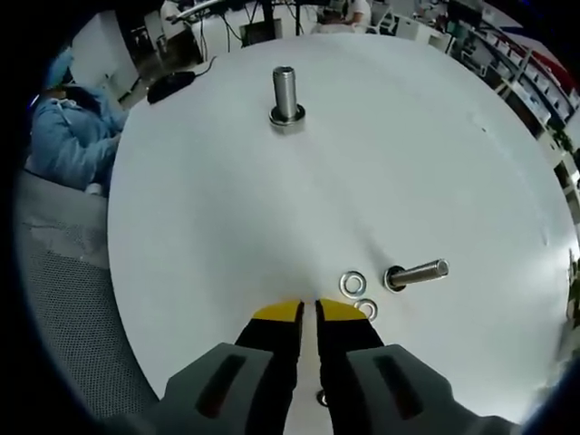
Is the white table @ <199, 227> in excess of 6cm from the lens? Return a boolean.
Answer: True
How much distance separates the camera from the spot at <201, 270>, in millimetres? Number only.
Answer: 130
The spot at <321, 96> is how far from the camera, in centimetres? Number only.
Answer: 20.7
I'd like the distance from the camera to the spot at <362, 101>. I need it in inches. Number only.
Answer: 8.0
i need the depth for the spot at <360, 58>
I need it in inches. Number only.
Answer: 10.8
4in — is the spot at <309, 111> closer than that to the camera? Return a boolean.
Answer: False
